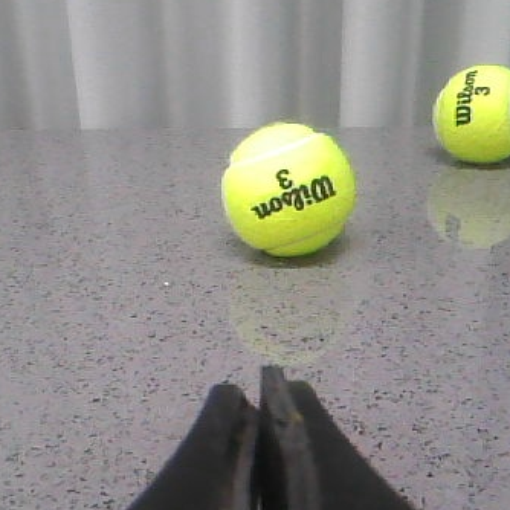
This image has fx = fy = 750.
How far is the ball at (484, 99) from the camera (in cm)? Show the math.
True size ≈ 6.5 cm
Edge pixels: (484, 64), (484, 162)
Size in the image = 162 − 64 = 98 px
Distance from the camera = focal length × true size ÷ size in the image = 750 × 6.5 ÷ 98 = 49.7 cm
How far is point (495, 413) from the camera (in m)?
0.258
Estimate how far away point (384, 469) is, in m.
0.231
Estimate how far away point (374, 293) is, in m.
0.345
